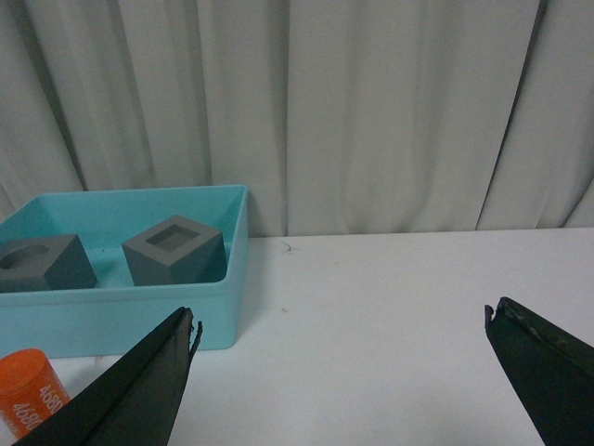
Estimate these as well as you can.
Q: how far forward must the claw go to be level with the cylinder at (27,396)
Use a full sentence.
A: The remaining forward travel before the fingers are even with the cylinder at (27,396) is 114 millimeters.
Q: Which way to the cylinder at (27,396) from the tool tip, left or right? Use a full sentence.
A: Aligning the TCP with the cylinder at (27,396) requires a shift to the left.
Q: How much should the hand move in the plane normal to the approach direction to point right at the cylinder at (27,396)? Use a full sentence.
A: Move the gripper 229 millimeters to the left and 200 millimeters down.
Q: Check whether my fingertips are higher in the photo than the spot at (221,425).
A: Yes.
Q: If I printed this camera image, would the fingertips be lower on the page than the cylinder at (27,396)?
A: No.
